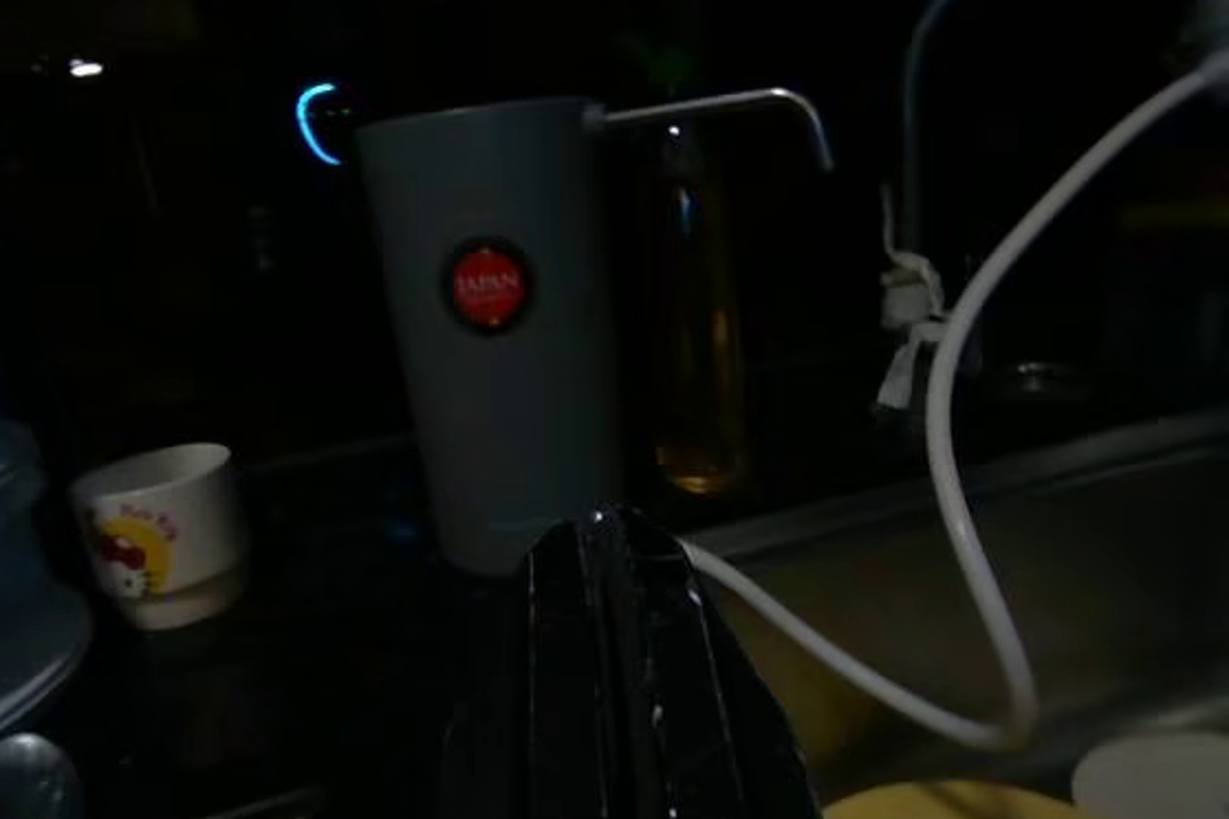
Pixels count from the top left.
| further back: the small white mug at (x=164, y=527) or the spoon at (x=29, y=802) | small white mug |
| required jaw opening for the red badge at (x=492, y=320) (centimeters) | 4 |
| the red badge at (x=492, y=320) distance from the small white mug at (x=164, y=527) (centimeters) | 20 |
